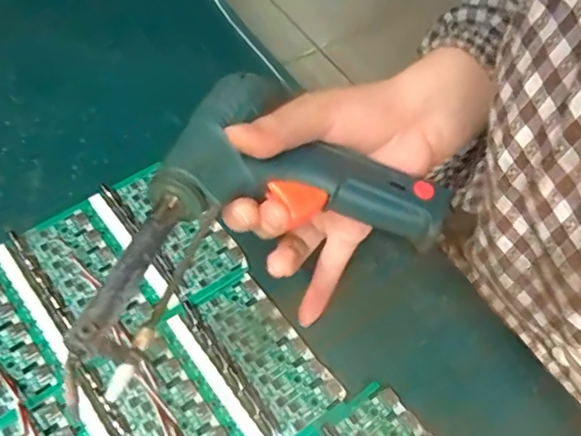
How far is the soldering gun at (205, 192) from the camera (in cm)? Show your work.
Opposite edges: (65, 386), (449, 199)
Actual size ≈ 21.2 cm
Size in pixels = √((449 - 65)² + (386 - 199)²) = 427 px
Focal length ≈ 550 px
Distance from the camera = focal length × actual size / size in pixels = 550 × 21.2 / 427 = 27.3 cm
